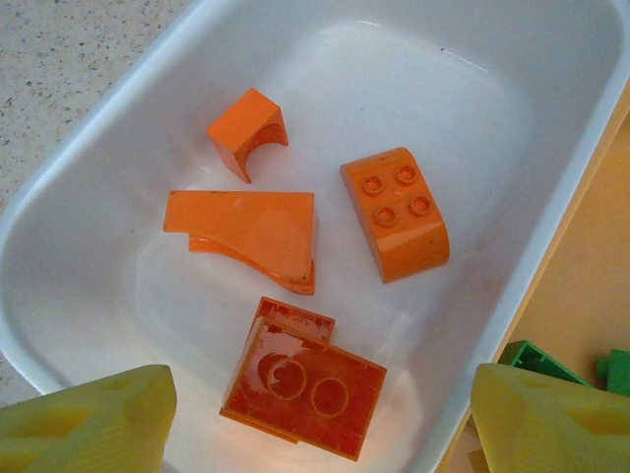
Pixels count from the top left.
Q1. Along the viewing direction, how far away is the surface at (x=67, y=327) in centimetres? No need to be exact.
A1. 14

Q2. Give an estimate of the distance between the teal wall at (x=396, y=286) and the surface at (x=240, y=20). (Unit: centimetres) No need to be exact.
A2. not found

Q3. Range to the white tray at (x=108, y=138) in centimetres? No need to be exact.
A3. 15

